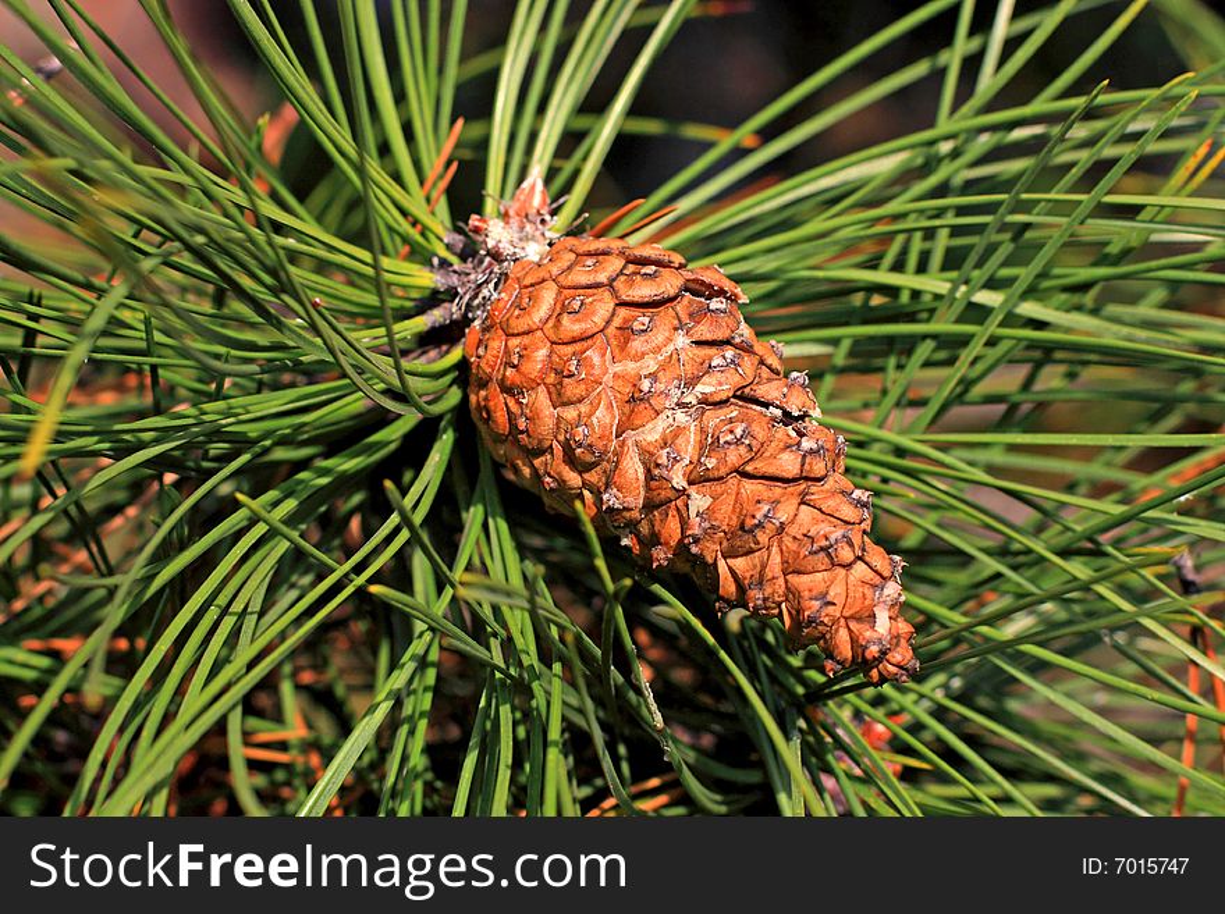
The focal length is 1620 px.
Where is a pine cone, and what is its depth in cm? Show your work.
Pixel: (678, 436)
Edge pixels: (473, 231), (916, 665)
Apparent span = √((916 - 473)² + (665 - 231)²) = 620 px
Real span ≈ 7.3 cm
Distance = focal length × real span / apparent span = 1620 × 7.3 / 620 = 19.1 cm
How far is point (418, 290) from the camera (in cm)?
22.3
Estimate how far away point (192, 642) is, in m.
0.182
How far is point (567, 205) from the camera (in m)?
0.233
